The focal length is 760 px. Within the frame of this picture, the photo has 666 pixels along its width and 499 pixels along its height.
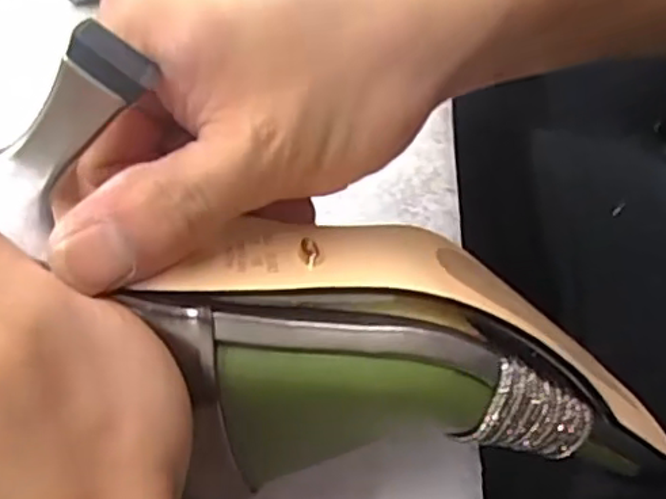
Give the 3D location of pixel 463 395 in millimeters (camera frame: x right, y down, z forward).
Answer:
(33, 37, 199)

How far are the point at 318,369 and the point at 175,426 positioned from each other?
0.041 meters

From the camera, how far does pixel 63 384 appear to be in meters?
0.148

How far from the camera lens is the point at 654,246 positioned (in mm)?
476

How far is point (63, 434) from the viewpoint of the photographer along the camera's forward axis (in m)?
0.147

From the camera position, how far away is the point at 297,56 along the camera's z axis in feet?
0.611

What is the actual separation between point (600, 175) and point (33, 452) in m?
0.452

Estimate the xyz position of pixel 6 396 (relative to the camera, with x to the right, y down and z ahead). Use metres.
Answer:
(-0.061, 0.027, 0.139)

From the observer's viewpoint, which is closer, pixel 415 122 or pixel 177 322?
pixel 177 322

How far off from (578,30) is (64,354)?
182mm

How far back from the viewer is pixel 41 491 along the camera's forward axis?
0.469 ft

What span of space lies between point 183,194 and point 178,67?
35mm

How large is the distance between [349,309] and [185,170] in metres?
0.053

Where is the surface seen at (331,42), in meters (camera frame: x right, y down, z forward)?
(-0.001, -0.053, 0.190)

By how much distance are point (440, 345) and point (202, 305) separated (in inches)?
2.35

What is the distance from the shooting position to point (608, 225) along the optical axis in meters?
0.490

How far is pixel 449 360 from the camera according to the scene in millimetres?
193

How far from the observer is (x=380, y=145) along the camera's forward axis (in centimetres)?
20.3

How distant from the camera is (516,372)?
0.196 m
